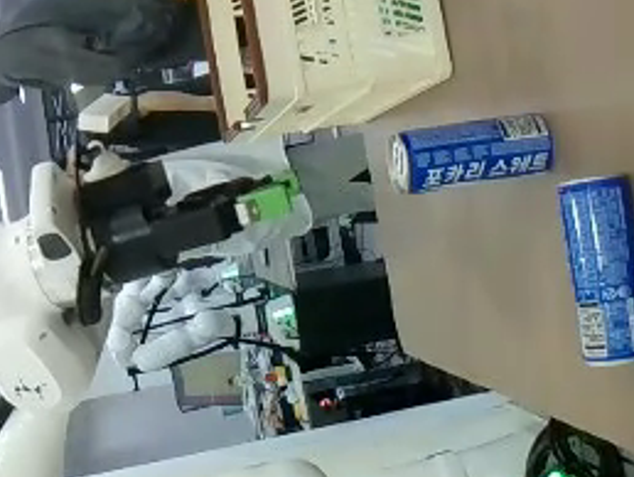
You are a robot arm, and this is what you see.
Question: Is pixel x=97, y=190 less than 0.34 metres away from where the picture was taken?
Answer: no

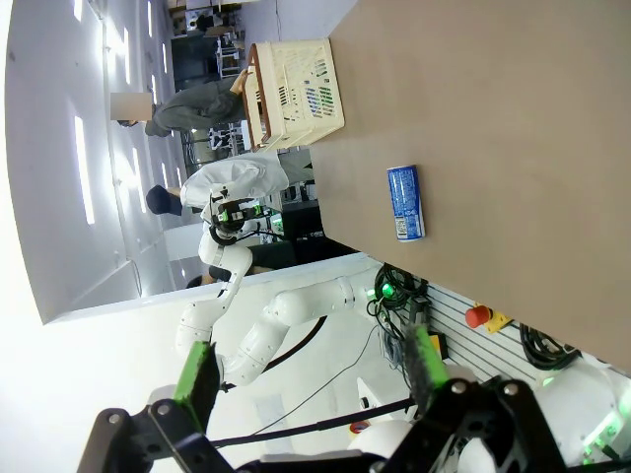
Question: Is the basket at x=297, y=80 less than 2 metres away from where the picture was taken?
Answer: yes

